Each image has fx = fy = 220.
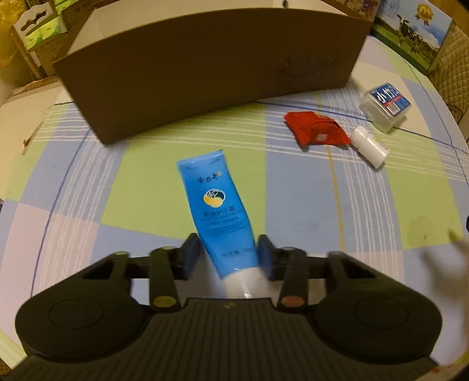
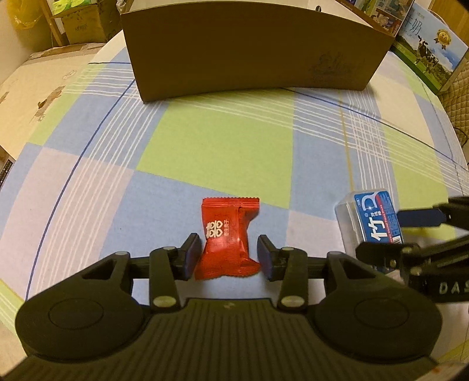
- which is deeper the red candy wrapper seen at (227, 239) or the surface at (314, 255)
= surface at (314, 255)
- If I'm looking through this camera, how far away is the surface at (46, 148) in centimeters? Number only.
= 20.0
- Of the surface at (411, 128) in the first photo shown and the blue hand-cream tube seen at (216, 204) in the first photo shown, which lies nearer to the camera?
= blue hand-cream tube seen at (216, 204) in the first photo shown
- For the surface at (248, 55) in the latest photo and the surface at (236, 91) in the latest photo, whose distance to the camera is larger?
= surface at (236, 91) in the latest photo
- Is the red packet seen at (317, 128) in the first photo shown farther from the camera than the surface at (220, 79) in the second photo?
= no
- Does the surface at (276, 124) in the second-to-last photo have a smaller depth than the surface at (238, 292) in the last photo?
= no
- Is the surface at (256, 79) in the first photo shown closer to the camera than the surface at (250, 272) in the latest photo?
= no
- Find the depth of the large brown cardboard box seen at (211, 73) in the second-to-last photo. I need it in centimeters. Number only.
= 19.2
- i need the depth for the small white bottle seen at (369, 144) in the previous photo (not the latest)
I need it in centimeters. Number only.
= 19.8
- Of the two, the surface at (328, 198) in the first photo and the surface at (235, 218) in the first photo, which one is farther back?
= surface at (328, 198) in the first photo
